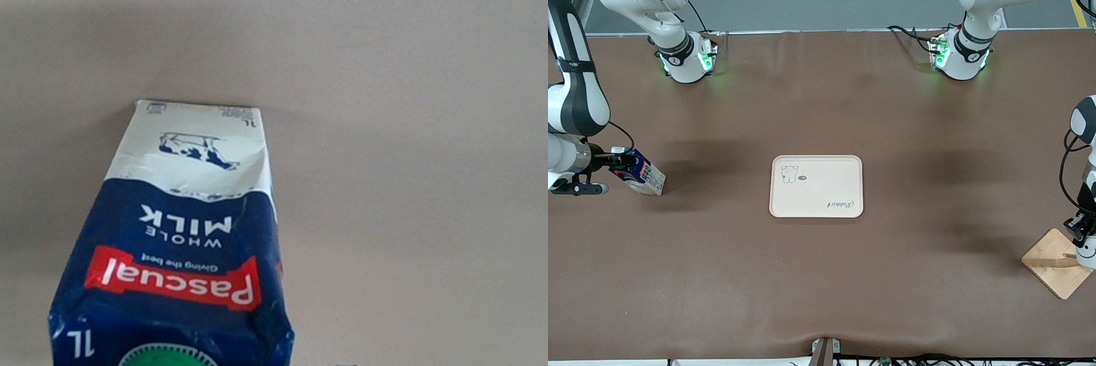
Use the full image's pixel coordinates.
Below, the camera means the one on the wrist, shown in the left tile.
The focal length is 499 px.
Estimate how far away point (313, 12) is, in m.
0.28
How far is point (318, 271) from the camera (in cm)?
35.7
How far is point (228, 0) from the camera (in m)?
0.28
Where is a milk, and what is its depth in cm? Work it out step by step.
Location: (180, 270)
Endpoints: (53, 300), (284, 300)
Size in the image = 284 - 53 = 231 px
True size: about 6.7 cm
Depth = focal length * true size / size in the image = 499 * 6.7 / 231 = 14.5 cm
